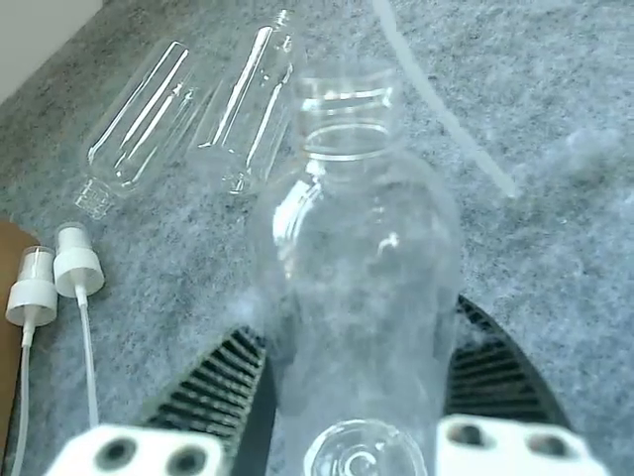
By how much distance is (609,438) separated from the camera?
140 millimetres

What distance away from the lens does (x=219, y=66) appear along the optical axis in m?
0.300

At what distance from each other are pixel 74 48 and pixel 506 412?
432mm

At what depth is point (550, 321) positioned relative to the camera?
16.1cm

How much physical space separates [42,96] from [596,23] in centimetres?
38.7

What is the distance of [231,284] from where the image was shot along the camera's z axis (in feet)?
0.706

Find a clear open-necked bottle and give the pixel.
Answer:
(352,288)

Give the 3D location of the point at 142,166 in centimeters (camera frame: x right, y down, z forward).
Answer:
(-10.9, -4.4, 27.9)

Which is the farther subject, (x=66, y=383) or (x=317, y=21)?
(x=317, y=21)

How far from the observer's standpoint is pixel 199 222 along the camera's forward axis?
0.790 ft

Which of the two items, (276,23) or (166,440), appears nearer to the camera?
(166,440)

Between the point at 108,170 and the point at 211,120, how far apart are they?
7.6 centimetres

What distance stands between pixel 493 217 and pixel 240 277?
0.118 meters

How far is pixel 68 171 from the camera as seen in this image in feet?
0.996

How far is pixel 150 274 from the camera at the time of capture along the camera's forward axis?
0.236 metres

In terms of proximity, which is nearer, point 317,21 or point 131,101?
point 317,21

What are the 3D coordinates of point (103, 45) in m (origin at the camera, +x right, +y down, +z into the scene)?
(-0.175, -0.158, 0.368)

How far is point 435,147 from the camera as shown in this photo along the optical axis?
8.33 inches
